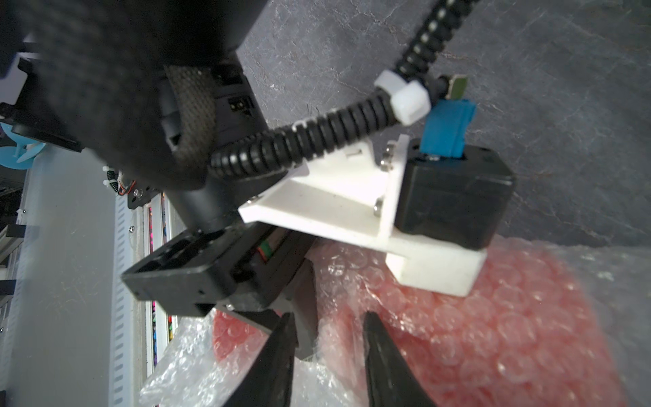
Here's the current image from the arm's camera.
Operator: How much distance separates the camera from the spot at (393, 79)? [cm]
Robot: 6.6 centimetres
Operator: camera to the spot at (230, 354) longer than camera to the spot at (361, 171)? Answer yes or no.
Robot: Yes
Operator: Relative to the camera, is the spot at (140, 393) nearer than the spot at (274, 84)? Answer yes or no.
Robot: Yes
